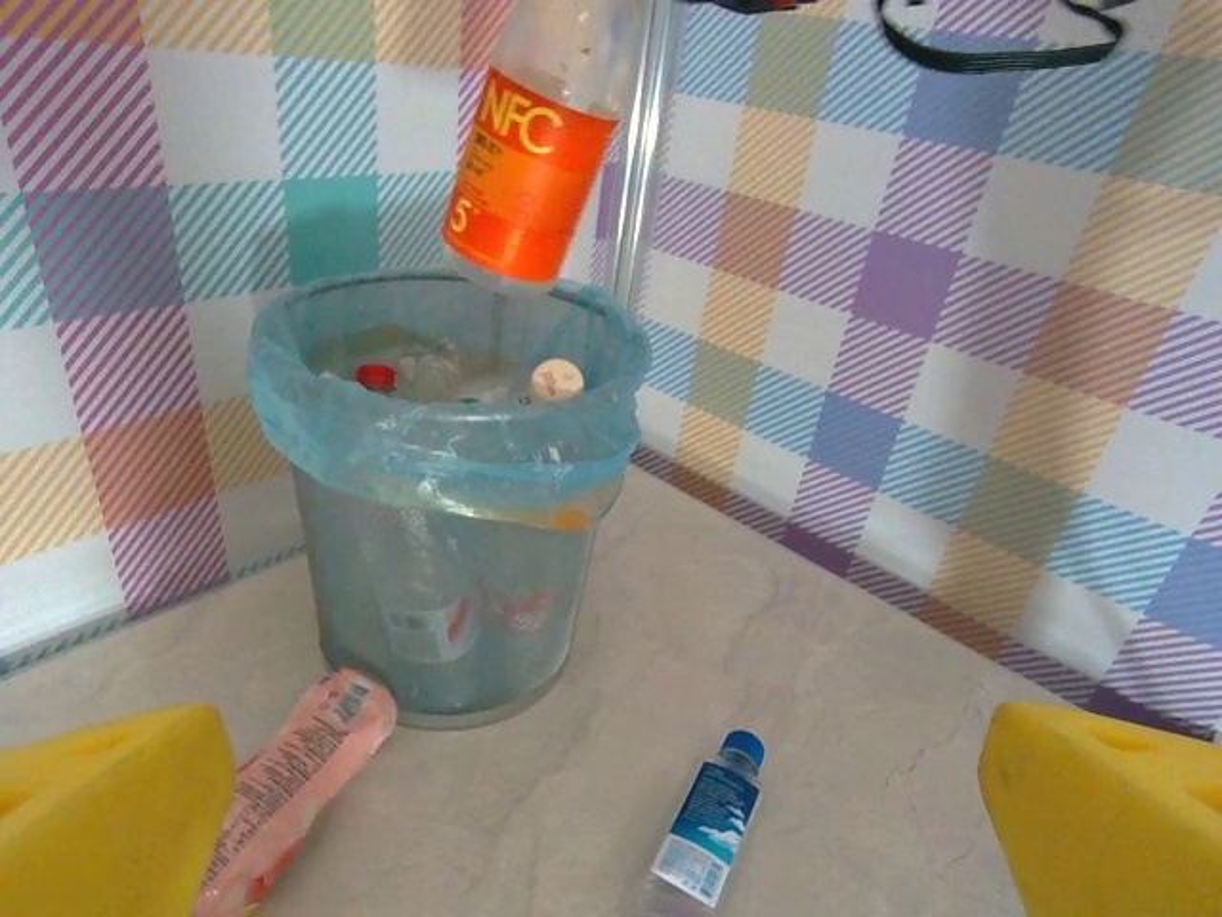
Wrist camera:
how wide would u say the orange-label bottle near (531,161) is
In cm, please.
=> The physical width of the orange-label bottle near (531,161) comes out to 5.4 cm.
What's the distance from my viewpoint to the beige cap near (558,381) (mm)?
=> The beige cap near (558,381) sits 456 mm from the camera.
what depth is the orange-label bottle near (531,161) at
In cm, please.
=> From the lens, the orange-label bottle near (531,161) is about 30.8 cm away.
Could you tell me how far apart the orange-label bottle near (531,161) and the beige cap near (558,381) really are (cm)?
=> From the orange-label bottle near (531,161) to the beige cap near (558,381) it is 16.6 cm.
